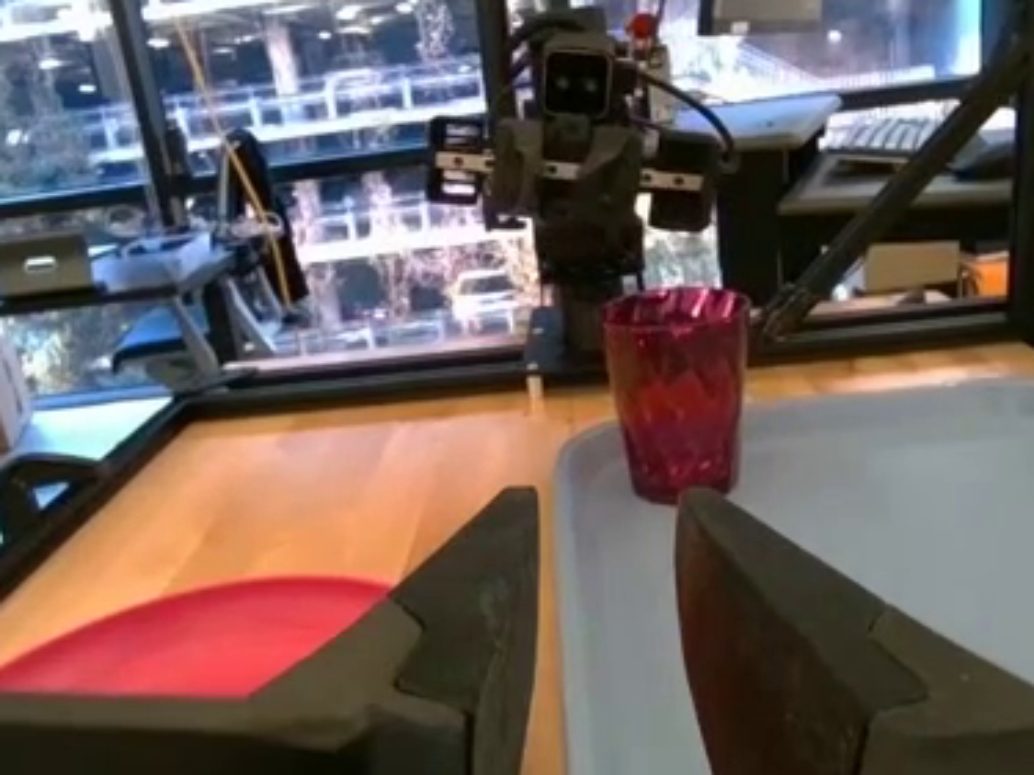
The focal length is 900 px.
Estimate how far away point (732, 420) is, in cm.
53.4
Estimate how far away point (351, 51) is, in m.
3.005
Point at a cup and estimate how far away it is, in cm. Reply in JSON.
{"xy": [674, 329], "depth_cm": 50.7}
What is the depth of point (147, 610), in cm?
44.1
